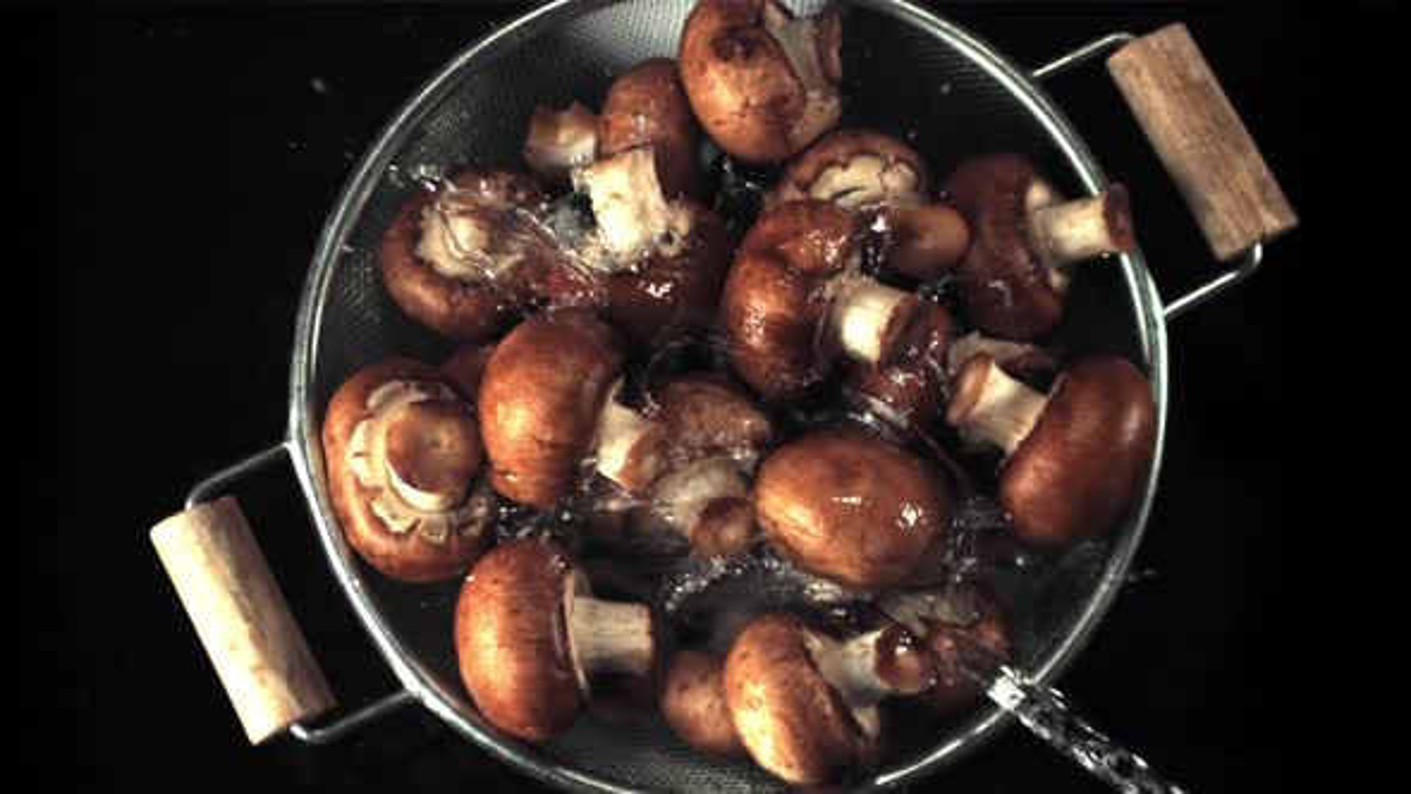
<question>Estimate the distance that separates the mushroom at pixel x=407, y=469 and the cut mushroom stem at pixel x=874, y=668. In cm, please. A rough figure will do.</question>
<answer>The cut mushroom stem at pixel x=874, y=668 lies at a distance from the mushroom at pixel x=407, y=469 of about 12 cm.</answer>
<question>distance from camera to the colander wire bracket at pixel x=297, y=728? In cm, please. A rough figure will do.</question>
<answer>In this image, the depth of the colander wire bracket at pixel x=297, y=728 is roughly 52 cm.</answer>
<question>Kindly provide the distance between the surface at x=1063, y=618 and the colander handle mount at pixel x=249, y=615. In cm, please. A rough figure will do.</question>
<answer>The direct distance between the surface at x=1063, y=618 and the colander handle mount at pixel x=249, y=615 works out to 21 cm.</answer>
<question>Are the camera and the colander handle mount at pixel x=249, y=615 more than 74 cm apart?</question>
<answer>No.</answer>
<question>Range to the mushroom at pixel x=407, y=469? In cm, please. A rough figure will do.</question>
<answer>The picture puts the mushroom at pixel x=407, y=469 at a depth of 48 cm.</answer>
<question>distance from camera to the cut mushroom stem at pixel x=874, y=668? In cm, please. A rough figure will do.</question>
<answer>The depth of the cut mushroom stem at pixel x=874, y=668 is 48 cm.</answer>
<question>Relative to the camera, is the surface at x=895, y=359 nearer than the surface at x=307, y=29?</question>
<answer>Yes.</answer>
